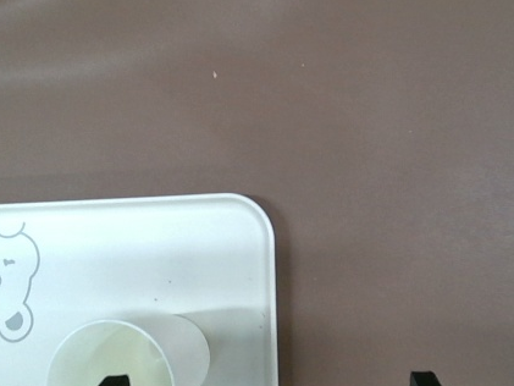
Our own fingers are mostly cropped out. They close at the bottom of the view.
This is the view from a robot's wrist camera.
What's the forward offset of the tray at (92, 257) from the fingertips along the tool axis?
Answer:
18.6cm.
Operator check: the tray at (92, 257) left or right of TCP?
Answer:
Left.
